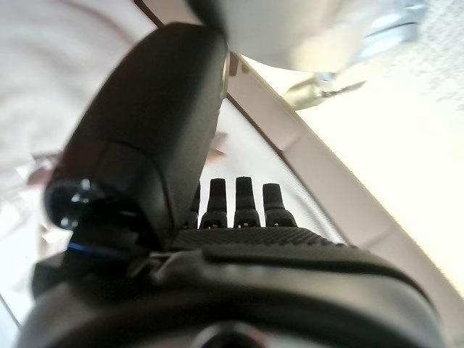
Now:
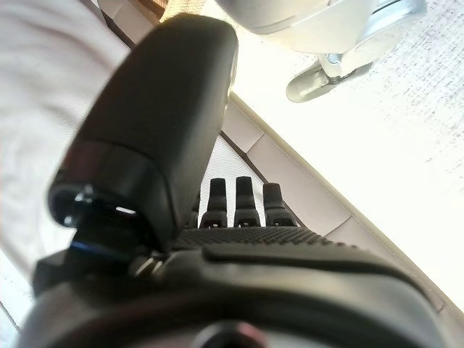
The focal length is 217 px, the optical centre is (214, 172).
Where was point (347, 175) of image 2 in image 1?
[388, 180]
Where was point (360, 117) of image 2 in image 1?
[409, 117]
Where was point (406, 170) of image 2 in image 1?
[454, 177]
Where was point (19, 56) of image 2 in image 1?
[41, 31]
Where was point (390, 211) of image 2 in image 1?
[432, 221]
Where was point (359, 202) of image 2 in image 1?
[398, 210]
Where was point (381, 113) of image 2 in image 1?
[433, 114]
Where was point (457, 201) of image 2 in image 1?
out of view
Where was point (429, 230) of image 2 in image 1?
out of view
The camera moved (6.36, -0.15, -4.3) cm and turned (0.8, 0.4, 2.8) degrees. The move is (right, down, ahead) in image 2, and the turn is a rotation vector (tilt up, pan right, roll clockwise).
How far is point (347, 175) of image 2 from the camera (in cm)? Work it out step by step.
In image 1: (388, 180)
Lens distortion: small
With the camera's turn undone = (388, 180) rotated by (-0.8, -0.4, -2.8) degrees = (386, 175)
Parallax in x = 386 − 347 = 39 px
Pixels from centre = 386 − 214 = 172 px
Depth = (focal length × move right − pixels from centre × move ahead) / parallax = (217 × 6.36 − 172 × (-4.3)) / 39 = (1380.12 − (-739.6)) / 39 = 2119.72 / 39 = 54.4 cm
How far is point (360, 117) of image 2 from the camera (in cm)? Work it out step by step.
In image 1: (409, 117)
Lens distortion: small
With the camera's turn undone = (409, 117) rotated by (-0.8, -0.4, -2.8) degrees = (403, 111)
Parallax in x = 403 − 360 = 43 px
Pixels from centre = 403 − 214 = 189 px
Depth = (focal length × move right − pixels from centre × move ahead) / parallax = (217 × 6.36 − 189 × (-4.3)) / 43 = (1380.12 − (-812.7)) / 43 = 2192.82 / 43 = 51.0 cm
